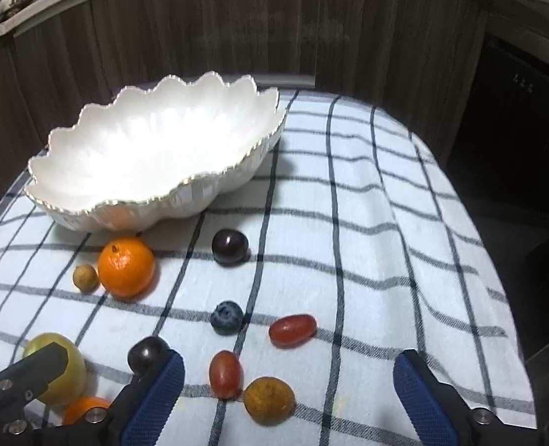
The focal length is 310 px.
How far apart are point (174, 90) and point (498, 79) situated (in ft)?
2.094

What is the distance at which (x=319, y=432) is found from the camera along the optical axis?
13.8 cm

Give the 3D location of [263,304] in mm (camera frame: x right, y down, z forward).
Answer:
(-8, 55, 206)

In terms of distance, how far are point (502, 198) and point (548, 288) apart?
0.289 metres

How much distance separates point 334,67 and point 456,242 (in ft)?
2.015

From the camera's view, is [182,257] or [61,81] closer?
[182,257]

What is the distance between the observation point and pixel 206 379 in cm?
16.6

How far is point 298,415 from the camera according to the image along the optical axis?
0.484ft

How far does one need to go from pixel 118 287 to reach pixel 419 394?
7.91 inches

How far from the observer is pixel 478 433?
0.168 feet

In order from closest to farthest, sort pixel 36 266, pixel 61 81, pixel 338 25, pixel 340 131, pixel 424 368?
pixel 424 368 → pixel 36 266 → pixel 340 131 → pixel 338 25 → pixel 61 81

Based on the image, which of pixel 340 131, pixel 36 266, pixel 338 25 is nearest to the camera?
pixel 36 266

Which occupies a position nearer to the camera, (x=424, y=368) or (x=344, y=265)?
(x=424, y=368)

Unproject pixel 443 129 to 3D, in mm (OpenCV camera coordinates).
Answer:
(465, -281, 743)

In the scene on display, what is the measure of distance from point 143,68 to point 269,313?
79.4 centimetres

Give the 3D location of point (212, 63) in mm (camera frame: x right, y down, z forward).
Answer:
(-161, -415, 706)

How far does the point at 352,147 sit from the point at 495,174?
1.520 ft

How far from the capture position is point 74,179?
0.999 ft

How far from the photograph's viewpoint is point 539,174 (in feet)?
1.407

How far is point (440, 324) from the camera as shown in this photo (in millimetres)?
176

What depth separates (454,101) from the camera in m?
0.675

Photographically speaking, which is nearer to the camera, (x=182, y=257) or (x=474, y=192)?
(x=182, y=257)

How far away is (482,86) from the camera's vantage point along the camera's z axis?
0.556 metres
